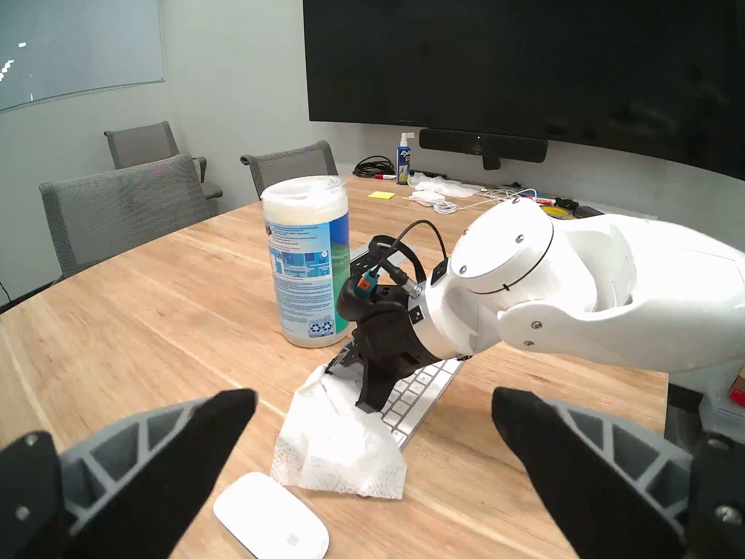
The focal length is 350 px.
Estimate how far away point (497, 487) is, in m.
0.327
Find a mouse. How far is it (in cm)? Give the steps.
Position in the image: (272, 521)
Edge pixels: (249, 551), (297, 498)
Size in pixels = √((297 - 249)² + (551 - 498)²) = 72 px
True size ≈ 5.7 cm
Depth = focal length · true size / size in pixels = 350 · 5.7 / 72 = 27.7 cm
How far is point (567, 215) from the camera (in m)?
0.988
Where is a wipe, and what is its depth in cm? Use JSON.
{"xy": [336, 445], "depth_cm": 34.9}
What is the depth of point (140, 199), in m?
0.964
